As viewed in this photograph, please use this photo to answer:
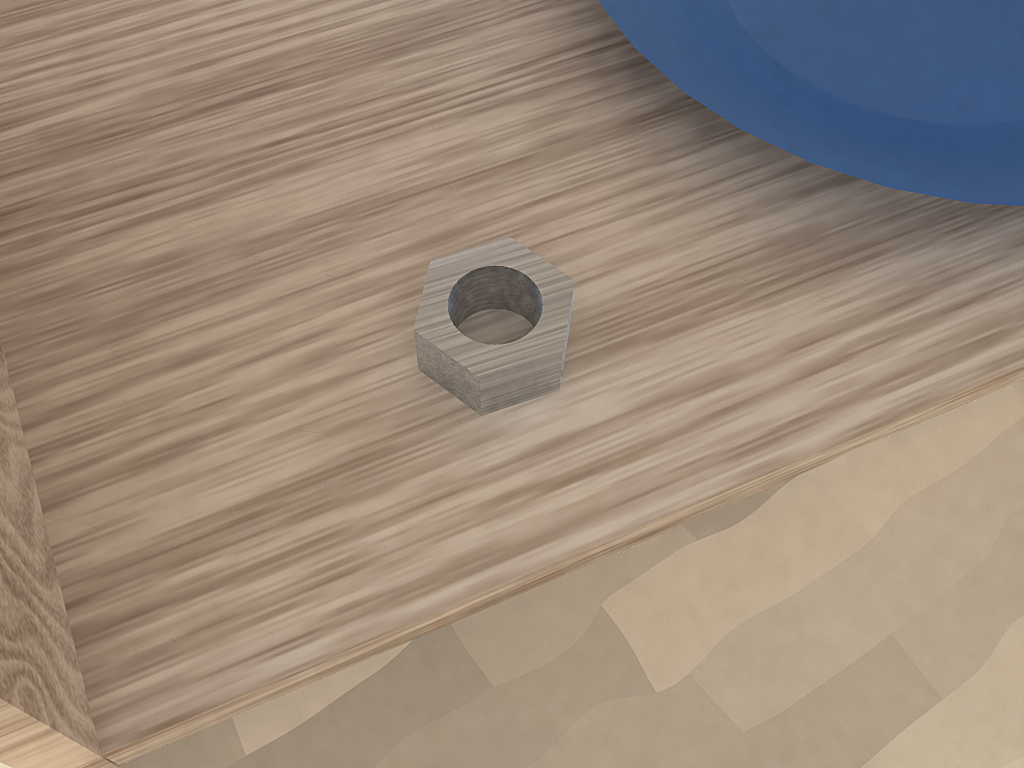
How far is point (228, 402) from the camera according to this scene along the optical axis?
0.770 ft

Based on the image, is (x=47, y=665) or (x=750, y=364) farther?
(x=750, y=364)

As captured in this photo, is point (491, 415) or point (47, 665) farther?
point (491, 415)

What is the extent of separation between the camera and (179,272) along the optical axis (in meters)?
0.252

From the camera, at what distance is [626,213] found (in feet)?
0.859

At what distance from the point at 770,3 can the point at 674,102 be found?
0.145ft

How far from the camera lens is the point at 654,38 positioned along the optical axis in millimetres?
262

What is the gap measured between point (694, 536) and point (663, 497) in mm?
14

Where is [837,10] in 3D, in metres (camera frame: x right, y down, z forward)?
(0.090, -0.103, 0.293)

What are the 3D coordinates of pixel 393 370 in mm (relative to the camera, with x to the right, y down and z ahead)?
(-27, -3, 239)

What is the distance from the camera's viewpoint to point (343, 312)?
0.810 feet

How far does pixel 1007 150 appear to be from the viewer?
0.260 metres

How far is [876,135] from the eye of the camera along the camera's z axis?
0.861 ft

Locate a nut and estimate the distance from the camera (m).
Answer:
[487, 288], 0.240 m

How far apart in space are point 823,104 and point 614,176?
57 millimetres

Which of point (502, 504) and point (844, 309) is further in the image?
point (844, 309)

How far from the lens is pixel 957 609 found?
0.224m

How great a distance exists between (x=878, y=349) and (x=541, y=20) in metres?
0.131
